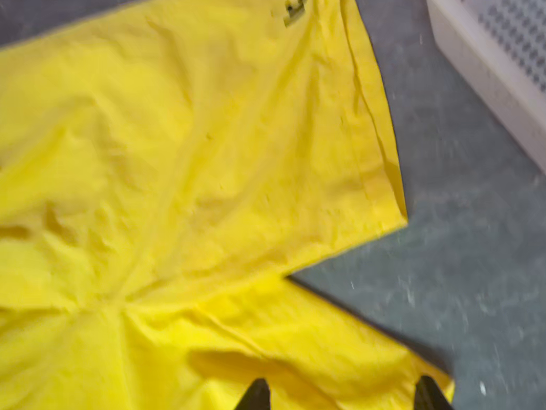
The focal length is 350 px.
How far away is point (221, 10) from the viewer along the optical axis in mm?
390

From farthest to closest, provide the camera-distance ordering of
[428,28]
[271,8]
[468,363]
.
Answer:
1. [271,8]
2. [428,28]
3. [468,363]

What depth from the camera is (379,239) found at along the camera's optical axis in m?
0.296

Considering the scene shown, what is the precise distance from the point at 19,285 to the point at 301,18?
1.142ft

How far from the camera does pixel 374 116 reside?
318 mm

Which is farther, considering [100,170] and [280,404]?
[100,170]

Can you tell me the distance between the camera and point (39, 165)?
1.275ft

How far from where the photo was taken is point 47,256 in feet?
1.163

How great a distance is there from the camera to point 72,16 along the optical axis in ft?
1.443

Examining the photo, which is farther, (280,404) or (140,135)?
(140,135)

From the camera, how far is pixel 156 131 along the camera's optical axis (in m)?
0.374

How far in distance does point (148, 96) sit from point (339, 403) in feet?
1.057

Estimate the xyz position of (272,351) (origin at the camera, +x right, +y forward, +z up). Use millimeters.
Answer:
(2, 296, -111)

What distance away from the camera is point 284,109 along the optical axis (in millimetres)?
339

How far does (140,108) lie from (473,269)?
1.142 ft

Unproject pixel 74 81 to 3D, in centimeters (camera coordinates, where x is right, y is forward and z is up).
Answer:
(-20.3, 41.5, 12.3)

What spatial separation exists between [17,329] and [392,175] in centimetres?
34.9

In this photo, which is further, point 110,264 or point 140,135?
point 140,135

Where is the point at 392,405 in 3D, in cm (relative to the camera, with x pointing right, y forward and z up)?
(8.6, 24.5, -13.4)

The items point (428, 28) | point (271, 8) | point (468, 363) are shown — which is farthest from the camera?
point (271, 8)

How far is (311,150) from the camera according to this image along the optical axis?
324mm

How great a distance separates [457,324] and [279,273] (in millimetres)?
149

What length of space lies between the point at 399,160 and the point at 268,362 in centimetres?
19.5
